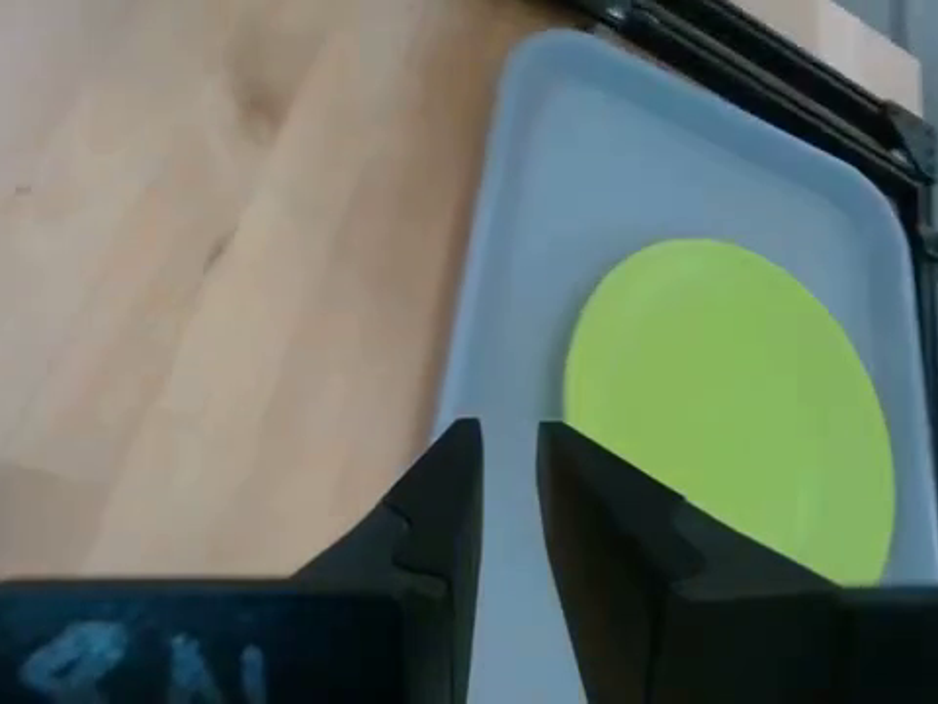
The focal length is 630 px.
### Give a pixel on a lime-green plate, and its distance along the optical axis in millimetres. If it isn't there, say 'none'.
(737, 399), 404 mm

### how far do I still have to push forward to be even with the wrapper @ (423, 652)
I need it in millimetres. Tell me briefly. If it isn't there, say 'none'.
none

### How far forward along the approach axis does the light grey tray @ (512, 257) sit relative to the gripper's fingertips (millimetres)? Tell me briefly. If it isn't there, say 'none'.
277 mm more.

